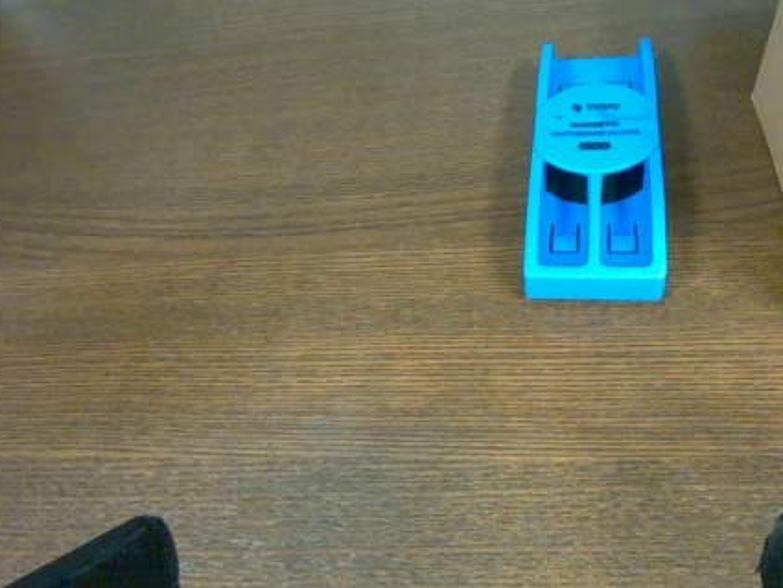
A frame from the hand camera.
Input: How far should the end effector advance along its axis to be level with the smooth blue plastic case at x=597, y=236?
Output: 148 millimeters
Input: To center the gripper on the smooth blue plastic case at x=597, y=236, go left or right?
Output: right
